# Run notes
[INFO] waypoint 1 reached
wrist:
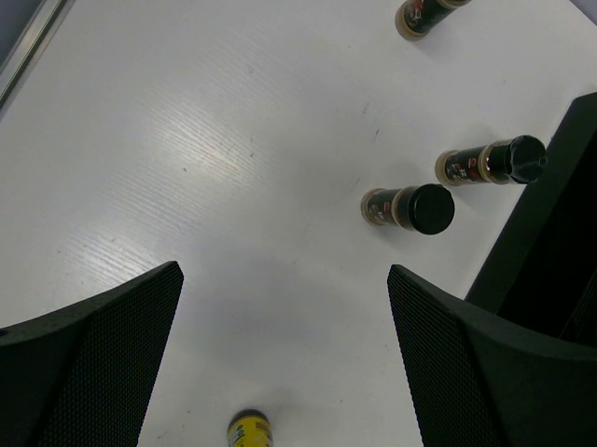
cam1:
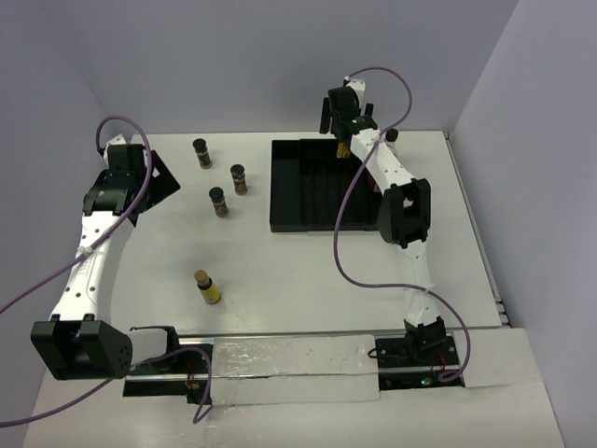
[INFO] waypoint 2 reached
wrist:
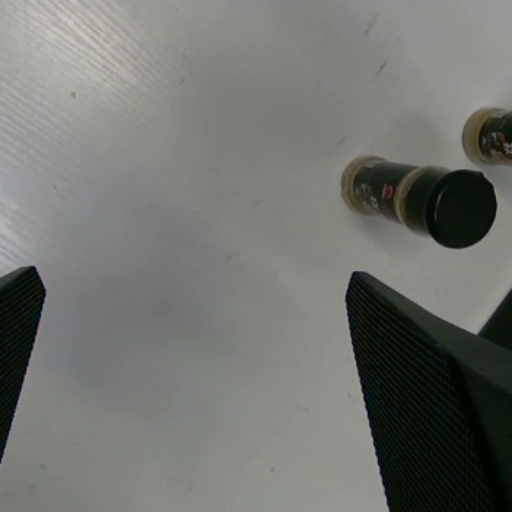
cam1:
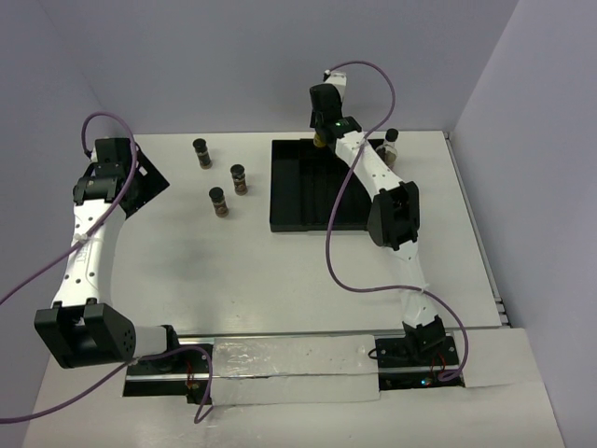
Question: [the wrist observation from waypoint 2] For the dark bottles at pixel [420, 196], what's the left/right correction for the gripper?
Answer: Close to 110mm right.

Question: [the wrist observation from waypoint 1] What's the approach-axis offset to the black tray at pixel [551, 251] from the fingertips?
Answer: 139mm in the pointing direction.

